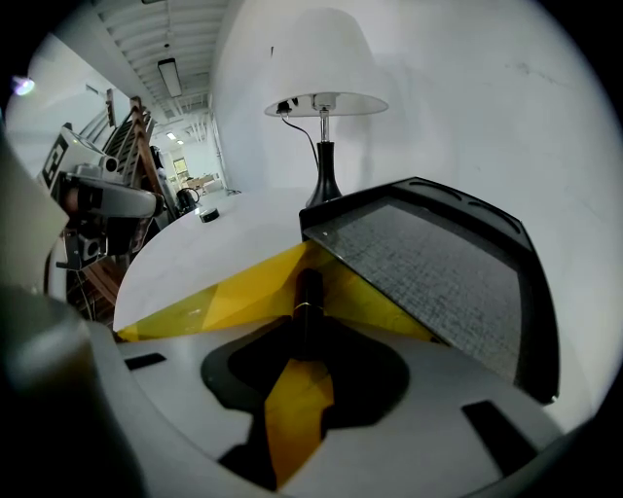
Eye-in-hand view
> is the point at (213, 305) further away than 6 centimetres from cam
yep
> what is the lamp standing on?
the lamp is standing on the white table.
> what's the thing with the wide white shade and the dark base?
a table lamp
> What's the distance from my viewpoint to the slim dark makeup tube at (309, 302)?
11.1 centimetres
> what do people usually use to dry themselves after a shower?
a towel
> distance camera the surface at (267, 192)
45.5 centimetres
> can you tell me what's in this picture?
a fisheye view from a gripper with yellow and black parts, facing a white table with a lamp and a black-rimmed grey tray-like object against a white wall.
